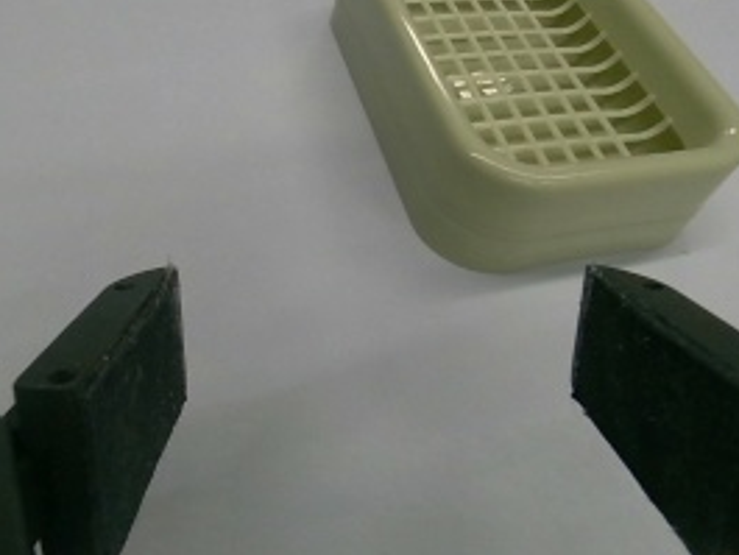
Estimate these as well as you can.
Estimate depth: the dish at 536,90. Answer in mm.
187 mm
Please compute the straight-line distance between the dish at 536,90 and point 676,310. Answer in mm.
118 mm
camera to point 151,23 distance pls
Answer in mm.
196 mm
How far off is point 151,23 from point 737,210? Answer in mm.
196 mm
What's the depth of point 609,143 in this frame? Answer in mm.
176 mm
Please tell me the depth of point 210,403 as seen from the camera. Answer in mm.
132 mm
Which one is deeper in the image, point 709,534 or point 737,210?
point 737,210
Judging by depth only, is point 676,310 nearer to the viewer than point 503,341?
yes
